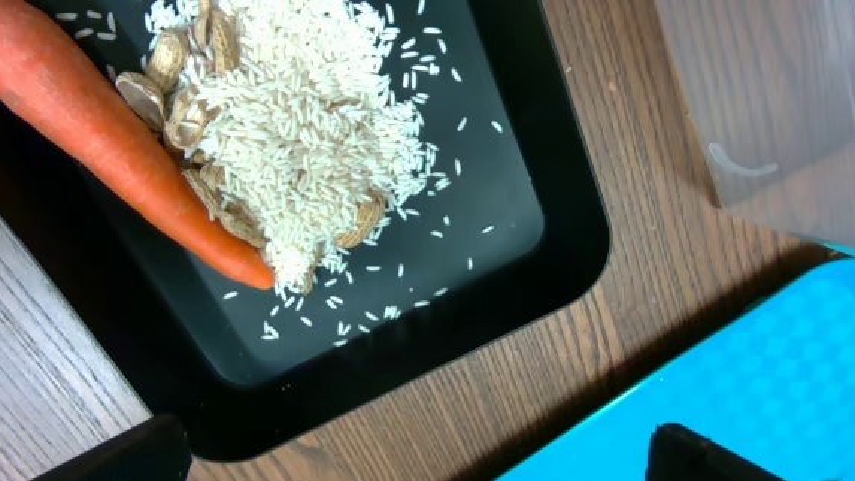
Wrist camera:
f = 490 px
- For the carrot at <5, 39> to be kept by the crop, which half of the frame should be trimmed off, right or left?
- Right
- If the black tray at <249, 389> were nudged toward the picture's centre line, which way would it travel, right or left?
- Right
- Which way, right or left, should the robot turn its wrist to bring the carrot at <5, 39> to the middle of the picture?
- Left
